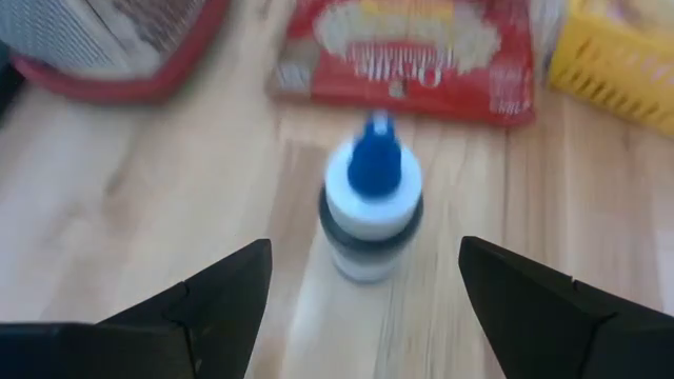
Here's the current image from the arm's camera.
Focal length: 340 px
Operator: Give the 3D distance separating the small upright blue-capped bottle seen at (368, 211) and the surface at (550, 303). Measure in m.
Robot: about 0.046 m
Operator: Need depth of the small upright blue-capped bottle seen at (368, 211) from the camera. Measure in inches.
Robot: about 3.6 in
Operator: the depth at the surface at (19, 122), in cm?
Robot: about 22.8 cm
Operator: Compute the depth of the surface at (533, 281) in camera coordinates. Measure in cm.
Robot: about 7.3 cm
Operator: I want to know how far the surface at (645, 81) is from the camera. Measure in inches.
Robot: about 6.9 in
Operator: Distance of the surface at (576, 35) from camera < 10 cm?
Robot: no
